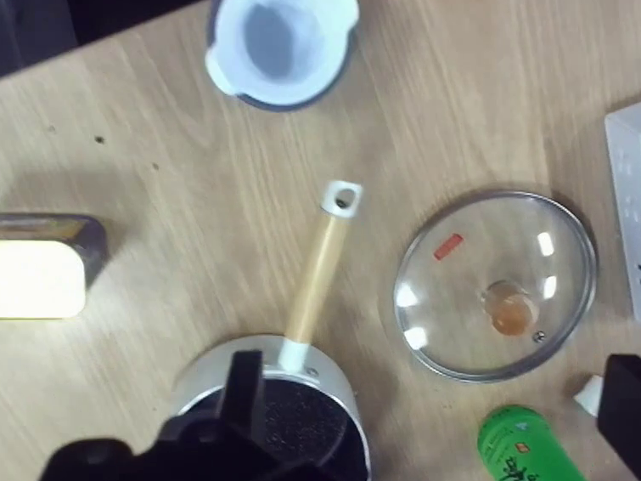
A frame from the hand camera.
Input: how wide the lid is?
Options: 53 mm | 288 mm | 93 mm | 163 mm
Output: 163 mm
